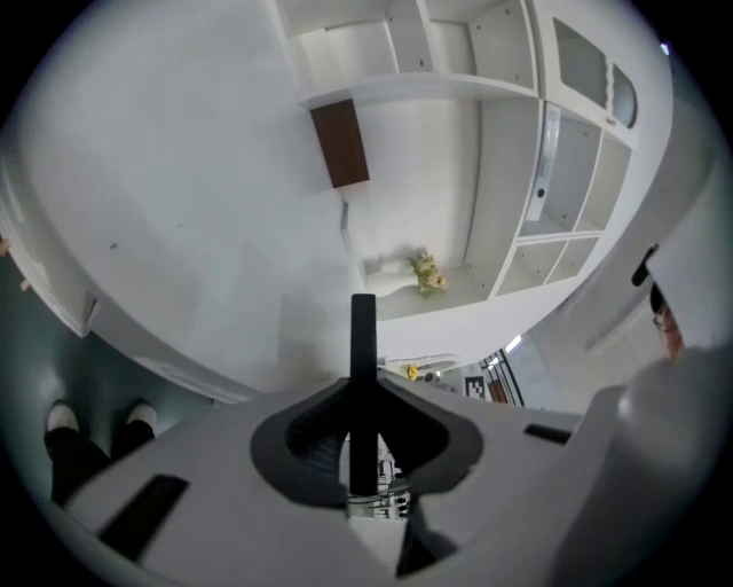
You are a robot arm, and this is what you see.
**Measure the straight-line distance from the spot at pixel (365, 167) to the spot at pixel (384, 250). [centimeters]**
38.3 centimetres.

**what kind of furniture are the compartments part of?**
a white shelving unit

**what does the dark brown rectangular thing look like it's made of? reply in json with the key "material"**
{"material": "wood"}

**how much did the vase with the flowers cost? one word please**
unknown

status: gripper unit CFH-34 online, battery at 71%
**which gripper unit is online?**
unit CFH-34

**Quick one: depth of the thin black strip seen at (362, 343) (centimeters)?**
10.4 centimetres.

